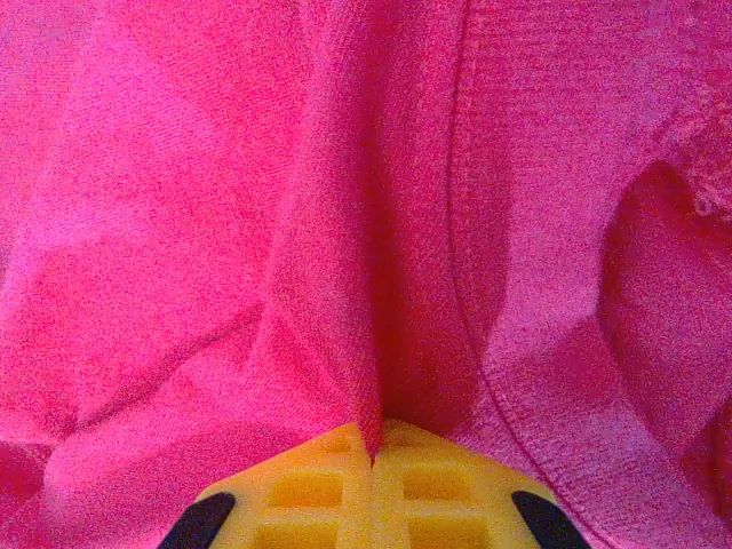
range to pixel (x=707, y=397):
8cm
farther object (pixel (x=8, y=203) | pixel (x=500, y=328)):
pixel (x=8, y=203)
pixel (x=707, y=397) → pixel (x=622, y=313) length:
2cm
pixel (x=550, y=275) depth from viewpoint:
8cm
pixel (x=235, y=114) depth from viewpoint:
9cm
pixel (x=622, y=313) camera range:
8cm
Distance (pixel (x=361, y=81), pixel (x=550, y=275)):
5cm
